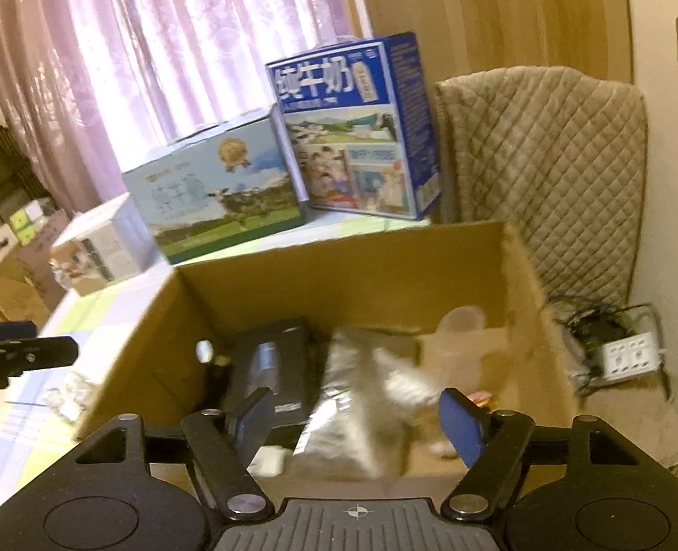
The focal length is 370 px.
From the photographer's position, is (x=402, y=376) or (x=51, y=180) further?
(x=51, y=180)

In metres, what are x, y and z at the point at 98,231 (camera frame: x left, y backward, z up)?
(0.438, -0.586, 0.089)

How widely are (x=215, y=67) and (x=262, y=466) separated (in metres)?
1.393

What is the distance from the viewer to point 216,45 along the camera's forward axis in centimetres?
116.7

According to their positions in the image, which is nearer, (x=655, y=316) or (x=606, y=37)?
(x=606, y=37)

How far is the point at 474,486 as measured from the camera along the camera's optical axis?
0.189 ft

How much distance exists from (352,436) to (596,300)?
69.2 centimetres

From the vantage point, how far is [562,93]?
1.586 feet

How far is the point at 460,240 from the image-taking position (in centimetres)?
29.7

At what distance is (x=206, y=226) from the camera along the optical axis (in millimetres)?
603

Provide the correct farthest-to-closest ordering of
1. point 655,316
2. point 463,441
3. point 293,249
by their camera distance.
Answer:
point 655,316 > point 293,249 > point 463,441

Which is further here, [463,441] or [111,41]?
[111,41]

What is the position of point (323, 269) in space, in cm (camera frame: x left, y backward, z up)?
(1.4, -34.2, 0.6)

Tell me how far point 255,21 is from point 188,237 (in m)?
0.993

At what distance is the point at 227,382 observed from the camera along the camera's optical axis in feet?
1.254

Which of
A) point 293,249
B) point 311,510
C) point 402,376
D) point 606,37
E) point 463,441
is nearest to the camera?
point 311,510

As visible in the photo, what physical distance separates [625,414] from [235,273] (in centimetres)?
66.1

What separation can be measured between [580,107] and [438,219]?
322 mm

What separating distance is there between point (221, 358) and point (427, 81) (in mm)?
488

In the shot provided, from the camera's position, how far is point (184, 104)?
50.91 inches

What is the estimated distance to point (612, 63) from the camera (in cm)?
43.5

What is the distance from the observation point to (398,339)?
0.347 m

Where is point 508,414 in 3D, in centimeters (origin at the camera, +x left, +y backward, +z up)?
(-4.3, -8.5, -3.5)
